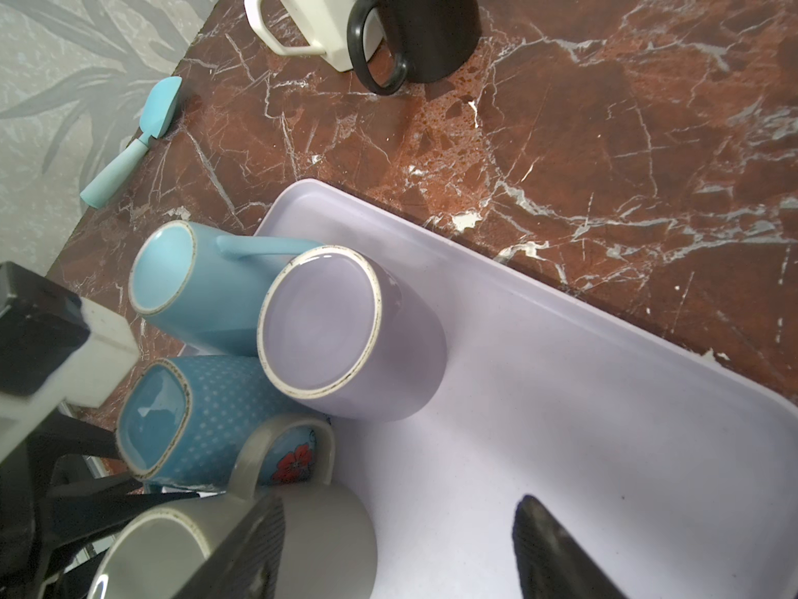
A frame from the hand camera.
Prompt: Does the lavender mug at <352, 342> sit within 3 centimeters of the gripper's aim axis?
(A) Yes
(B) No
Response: (A)

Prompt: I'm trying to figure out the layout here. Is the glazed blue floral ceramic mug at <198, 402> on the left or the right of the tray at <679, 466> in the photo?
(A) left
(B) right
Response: (A)

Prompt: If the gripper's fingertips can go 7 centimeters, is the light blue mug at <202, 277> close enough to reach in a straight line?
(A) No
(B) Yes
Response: (A)

